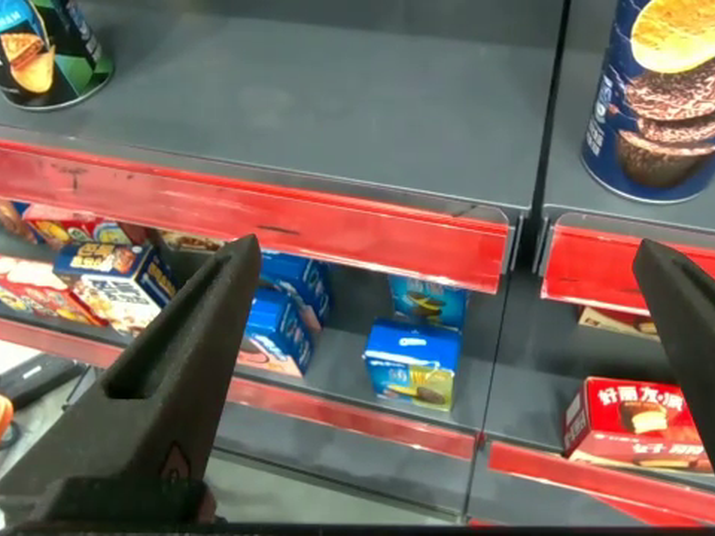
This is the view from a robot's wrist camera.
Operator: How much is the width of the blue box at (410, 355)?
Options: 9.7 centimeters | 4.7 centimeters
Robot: 9.7 centimeters
